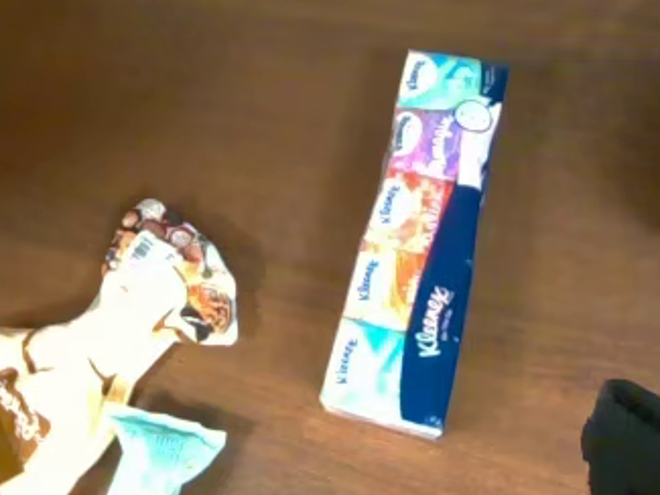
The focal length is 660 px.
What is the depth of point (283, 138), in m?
0.556
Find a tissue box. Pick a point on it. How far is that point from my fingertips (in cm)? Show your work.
Where the fingertips would meet: at (261, 421), depth ~ 9.5 cm
Tissue box: at (417, 244), depth ~ 42.8 cm
Ahead = object depth - fingertip depth = 42.8 - 9.5 = 33.3 cm
Right of the fingertips ~ 9.7 cm
Down from the fingertips ~ 0.3 cm
Distance = sqrt(ahead**2 + right**2 + down**2) = sqrt(33.3**2 + 9.7**2 + 0.3**2) = 34.7 cm
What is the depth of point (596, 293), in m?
0.444
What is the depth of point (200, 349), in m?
0.483
